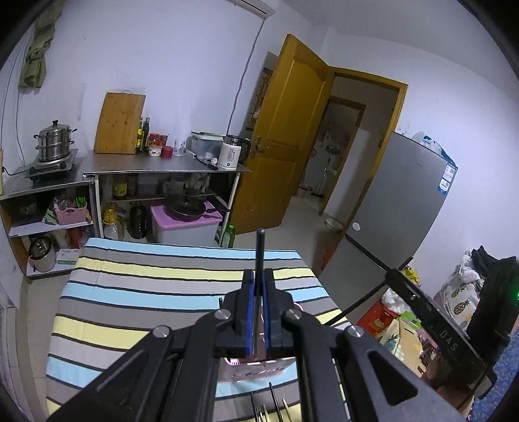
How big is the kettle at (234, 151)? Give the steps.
Actual size ≈ 24.0 cm
Endpoints: (230, 169), (238, 136)
Apparent size = √((238 - 230)² + (169 - 136)²) = 34 px
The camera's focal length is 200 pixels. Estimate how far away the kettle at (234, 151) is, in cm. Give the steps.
Distance from the camera = focal length · actual size / apparent size = 200 · 24.0 / 34 = 141.2 cm
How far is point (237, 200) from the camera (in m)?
1.743
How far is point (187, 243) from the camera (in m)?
1.460
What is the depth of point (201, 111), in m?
1.401
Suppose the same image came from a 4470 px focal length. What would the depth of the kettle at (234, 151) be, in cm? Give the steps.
Distance from the camera = focal length · actual size / apparent size = 4470 · 24.0 / 34 = 3155.3 cm
